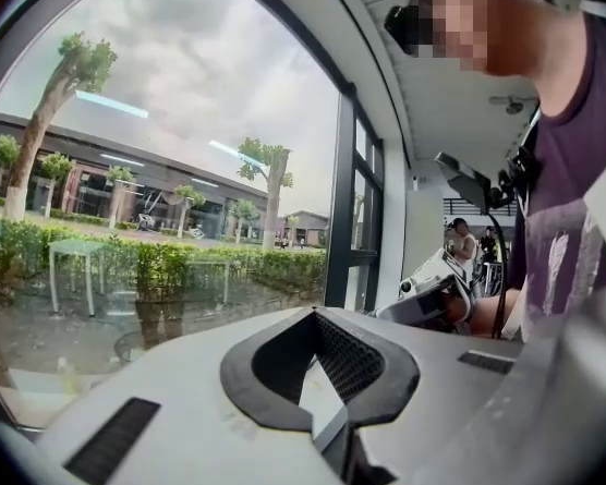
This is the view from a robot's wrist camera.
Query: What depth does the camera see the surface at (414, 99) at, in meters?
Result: approx. 1.127 meters
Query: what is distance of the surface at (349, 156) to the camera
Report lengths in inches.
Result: approx. 37.8 inches
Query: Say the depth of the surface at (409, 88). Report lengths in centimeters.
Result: approx. 102.3 centimeters
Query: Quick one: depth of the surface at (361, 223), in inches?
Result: approx. 54.1 inches
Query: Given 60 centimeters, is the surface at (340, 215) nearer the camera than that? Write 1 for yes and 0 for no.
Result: 0
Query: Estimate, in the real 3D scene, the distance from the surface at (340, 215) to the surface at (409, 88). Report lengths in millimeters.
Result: approx. 1534 millimeters
